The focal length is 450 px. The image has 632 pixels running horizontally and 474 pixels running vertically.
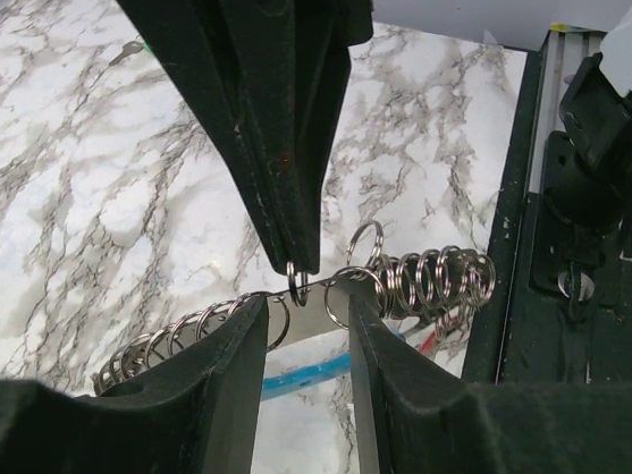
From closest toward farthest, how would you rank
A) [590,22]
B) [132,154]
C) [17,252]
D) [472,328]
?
[472,328] < [17,252] < [132,154] < [590,22]

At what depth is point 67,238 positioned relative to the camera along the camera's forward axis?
412 millimetres

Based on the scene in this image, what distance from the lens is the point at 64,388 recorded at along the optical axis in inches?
13.16

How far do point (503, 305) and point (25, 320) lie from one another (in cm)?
39.9

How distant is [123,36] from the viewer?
596mm

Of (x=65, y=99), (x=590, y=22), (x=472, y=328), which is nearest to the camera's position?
(x=472, y=328)

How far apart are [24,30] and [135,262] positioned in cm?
43.4

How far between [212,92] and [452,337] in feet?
0.981

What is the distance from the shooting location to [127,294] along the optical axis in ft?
1.242

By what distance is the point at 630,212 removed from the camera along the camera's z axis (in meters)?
0.414

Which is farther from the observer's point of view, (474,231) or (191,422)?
(474,231)

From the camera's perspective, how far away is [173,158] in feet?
1.534

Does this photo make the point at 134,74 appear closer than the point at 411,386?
No

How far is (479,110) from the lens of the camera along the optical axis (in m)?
0.503

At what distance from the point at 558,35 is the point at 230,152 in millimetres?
624

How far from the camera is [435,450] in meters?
0.045

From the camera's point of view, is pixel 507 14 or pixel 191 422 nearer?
pixel 191 422

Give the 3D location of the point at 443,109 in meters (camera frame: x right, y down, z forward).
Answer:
(0.144, -0.144, 0.504)

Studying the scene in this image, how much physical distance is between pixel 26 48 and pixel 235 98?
62.4 cm

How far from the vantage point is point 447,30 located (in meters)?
0.632

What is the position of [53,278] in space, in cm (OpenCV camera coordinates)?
(-22.9, 3.6, 38.9)

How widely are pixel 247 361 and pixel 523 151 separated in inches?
17.68

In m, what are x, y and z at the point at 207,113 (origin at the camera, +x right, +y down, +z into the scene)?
(-0.028, -0.031, 0.115)
